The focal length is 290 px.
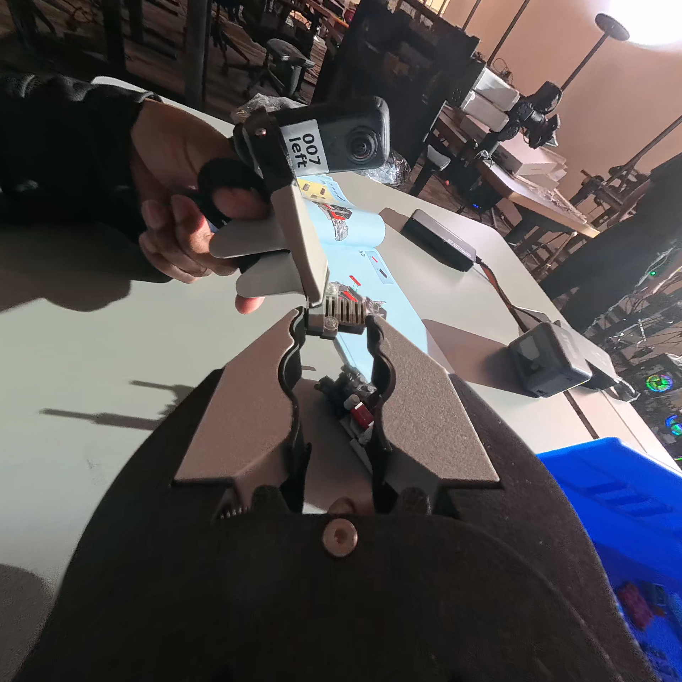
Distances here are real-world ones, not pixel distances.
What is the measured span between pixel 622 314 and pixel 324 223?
10.036 feet

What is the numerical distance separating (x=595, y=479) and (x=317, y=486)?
19.8 cm

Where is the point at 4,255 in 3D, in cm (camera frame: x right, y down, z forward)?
(-21.7, -5.5, 18.5)

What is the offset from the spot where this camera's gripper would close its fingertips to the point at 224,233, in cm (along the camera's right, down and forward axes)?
(-6.5, -4.7, 1.0)

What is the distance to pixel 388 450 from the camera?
0.071m

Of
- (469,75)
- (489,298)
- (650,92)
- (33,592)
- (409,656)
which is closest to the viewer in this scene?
(409,656)

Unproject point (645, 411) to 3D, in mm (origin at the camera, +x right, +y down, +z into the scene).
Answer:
(2176, 502, 2046)

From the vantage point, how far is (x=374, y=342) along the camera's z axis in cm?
12.2

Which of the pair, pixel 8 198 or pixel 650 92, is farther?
pixel 650 92

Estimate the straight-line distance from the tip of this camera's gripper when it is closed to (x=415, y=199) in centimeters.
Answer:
51.7

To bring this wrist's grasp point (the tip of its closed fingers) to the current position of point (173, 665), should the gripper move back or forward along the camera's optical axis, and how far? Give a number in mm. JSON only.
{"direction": "back", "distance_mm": 115}

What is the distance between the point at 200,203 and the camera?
17.9cm

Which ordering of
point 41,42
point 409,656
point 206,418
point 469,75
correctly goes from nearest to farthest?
point 409,656 < point 206,418 < point 469,75 < point 41,42

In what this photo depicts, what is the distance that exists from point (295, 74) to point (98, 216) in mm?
1120

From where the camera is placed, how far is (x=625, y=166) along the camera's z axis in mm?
2192

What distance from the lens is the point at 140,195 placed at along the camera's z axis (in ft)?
0.672

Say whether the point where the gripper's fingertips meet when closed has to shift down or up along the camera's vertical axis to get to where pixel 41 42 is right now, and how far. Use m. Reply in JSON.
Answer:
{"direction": "up", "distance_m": 1.484}

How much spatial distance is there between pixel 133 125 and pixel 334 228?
7.50 inches

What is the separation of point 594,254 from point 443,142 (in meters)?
1.296

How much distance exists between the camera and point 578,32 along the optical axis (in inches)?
126.13

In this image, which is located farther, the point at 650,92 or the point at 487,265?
the point at 650,92

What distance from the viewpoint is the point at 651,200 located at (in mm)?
1562

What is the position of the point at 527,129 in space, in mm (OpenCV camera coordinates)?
(700, -792, 1074)

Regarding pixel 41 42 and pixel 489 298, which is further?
pixel 41 42

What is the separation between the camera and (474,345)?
36.1cm

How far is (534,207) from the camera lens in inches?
43.29

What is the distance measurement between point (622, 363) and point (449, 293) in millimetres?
2949
